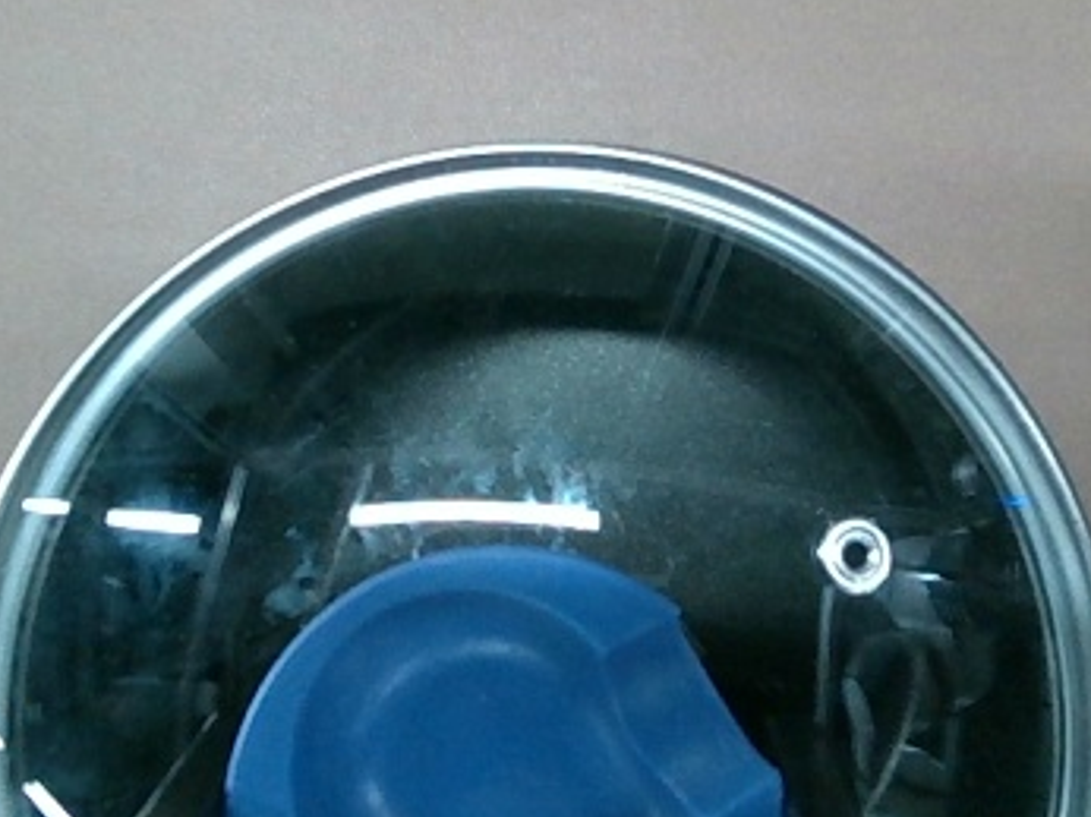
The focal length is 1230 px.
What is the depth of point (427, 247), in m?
0.19
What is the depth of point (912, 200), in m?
0.27
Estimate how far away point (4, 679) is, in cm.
18.2
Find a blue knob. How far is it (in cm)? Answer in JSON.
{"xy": [506, 805], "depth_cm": 13.6}
